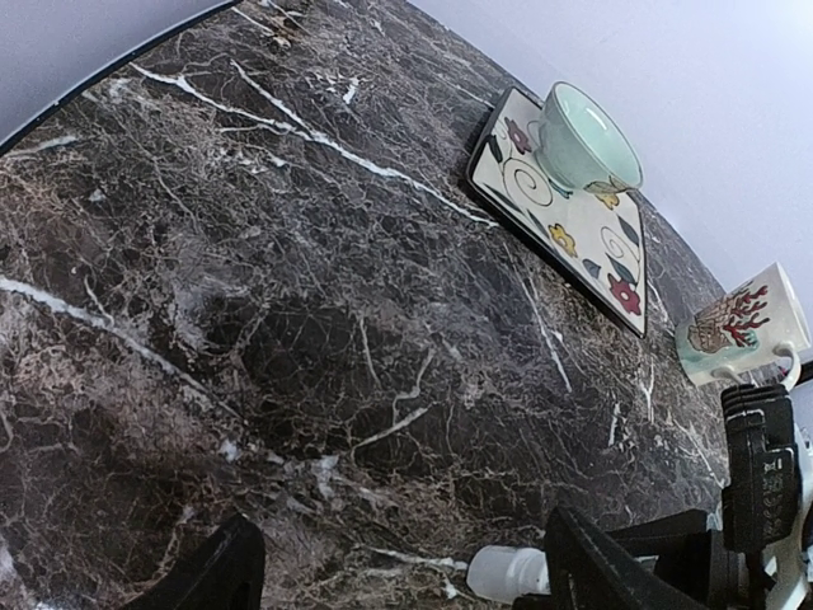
**Question:** what correction lines the end effector up with the bottle at (503, 572)? horizontal and vertical
Use centimeters.
**Answer:** 4.6 cm right, 9.0 cm down.

**Question:** Is the plain pale green bowl at (586, 153) sitting left or right of the fingertips?
**Answer:** Right.

**Question:** fingertips to the square flowered plate at (591, 235), forward component along the tool axis only? Use centimeters.
**Answer:** 30.2 cm.

**Question:** The square flowered plate at (591, 235) on the left side of the tool?
**Answer:** No.

**Question:** Going 12 cm along the direction the fingers point: short of the plain pale green bowl at (586, 153) still?
**Answer:** Yes.

